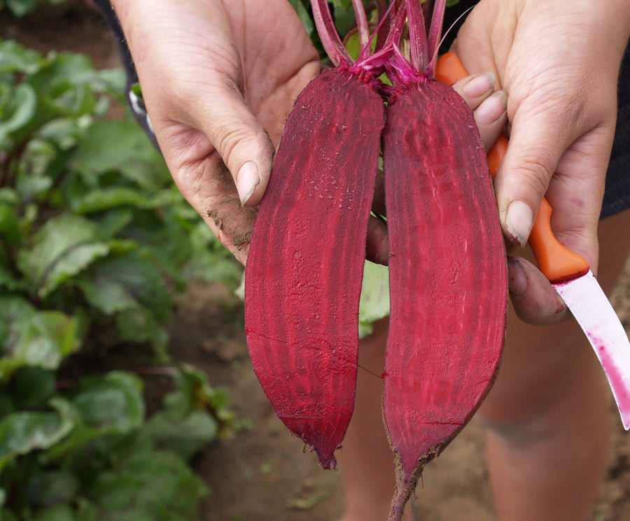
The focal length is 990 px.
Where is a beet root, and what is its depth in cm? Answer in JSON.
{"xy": [439, 277], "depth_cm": 43.7}
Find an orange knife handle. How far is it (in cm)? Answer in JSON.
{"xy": [540, 231], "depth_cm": 45.0}
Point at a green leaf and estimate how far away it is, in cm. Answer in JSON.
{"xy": [144, 486], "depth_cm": 72.4}
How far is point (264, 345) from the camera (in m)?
0.44
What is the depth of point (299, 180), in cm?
45.0
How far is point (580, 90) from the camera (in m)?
0.46
